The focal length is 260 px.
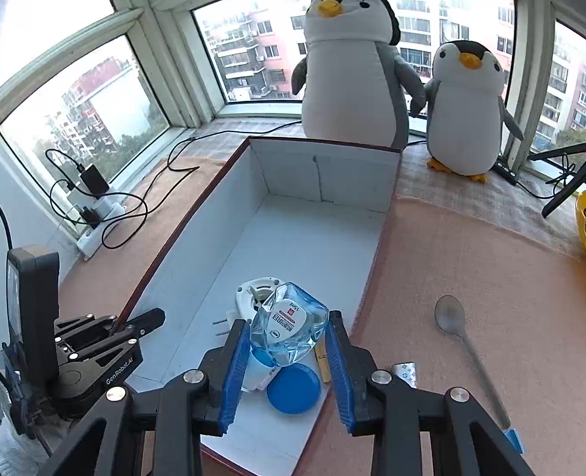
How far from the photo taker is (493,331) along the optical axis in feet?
0.696

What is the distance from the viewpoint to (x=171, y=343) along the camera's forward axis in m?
0.259

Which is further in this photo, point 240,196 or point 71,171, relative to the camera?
point 71,171

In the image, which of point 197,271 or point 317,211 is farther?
point 317,211

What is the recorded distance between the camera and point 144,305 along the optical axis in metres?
0.217

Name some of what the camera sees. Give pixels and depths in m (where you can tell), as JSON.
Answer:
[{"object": "metal spoon", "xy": [466, 342], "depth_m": 0.213}, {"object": "blue lid", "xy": [294, 389], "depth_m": 0.210}, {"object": "foil packet", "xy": [406, 372]}, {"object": "clear blue bottle", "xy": [290, 325]}]

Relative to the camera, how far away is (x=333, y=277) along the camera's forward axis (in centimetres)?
29.2

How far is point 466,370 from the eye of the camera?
0.648 ft

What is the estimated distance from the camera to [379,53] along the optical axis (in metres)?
0.282

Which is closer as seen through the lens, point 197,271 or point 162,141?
point 197,271

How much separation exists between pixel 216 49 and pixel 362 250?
573 millimetres

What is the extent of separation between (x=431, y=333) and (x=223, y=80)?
0.683 metres

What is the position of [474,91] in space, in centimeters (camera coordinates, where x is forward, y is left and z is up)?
(25.0, -23.9, 20.0)

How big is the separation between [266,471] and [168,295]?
0.669 ft

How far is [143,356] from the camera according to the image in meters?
0.218

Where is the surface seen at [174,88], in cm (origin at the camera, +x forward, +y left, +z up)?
(53.1, 28.7, 37.4)

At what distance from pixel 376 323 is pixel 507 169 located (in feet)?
1.194

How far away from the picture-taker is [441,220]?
31.1cm
